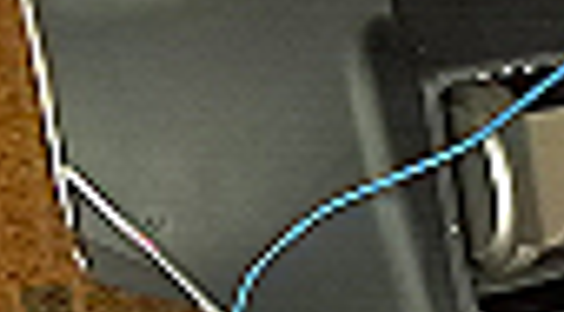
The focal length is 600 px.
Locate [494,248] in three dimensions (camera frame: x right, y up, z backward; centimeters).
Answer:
(12.1, -5.3, -32.7)

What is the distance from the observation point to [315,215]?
14.56 inches

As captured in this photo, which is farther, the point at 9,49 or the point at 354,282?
the point at 9,49

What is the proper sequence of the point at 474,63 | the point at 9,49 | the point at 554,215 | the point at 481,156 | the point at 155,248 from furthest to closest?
the point at 9,49, the point at 474,63, the point at 155,248, the point at 481,156, the point at 554,215

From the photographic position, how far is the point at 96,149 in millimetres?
381

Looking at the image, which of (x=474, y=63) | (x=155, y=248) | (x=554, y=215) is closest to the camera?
(x=554, y=215)

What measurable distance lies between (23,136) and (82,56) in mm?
302

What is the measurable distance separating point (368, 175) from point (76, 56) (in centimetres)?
18.7

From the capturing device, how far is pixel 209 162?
38.3 centimetres

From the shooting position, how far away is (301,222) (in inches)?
14.59

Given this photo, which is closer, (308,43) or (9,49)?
(308,43)

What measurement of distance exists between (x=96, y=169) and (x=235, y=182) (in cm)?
8.0

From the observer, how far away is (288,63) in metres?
0.394

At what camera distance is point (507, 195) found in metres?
0.311

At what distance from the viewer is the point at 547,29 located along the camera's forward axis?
447 mm

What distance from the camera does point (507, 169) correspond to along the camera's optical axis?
310 millimetres

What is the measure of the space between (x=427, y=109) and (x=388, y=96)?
40 millimetres

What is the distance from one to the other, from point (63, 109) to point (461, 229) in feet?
0.808

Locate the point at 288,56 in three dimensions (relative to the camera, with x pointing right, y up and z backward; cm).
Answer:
(0.6, 6.3, -39.5)

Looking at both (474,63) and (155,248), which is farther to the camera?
(474,63)

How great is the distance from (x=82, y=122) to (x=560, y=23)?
0.348 m

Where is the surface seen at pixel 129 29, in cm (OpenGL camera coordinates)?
(-8.9, 7.5, -39.3)

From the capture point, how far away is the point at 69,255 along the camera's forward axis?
2.162 ft
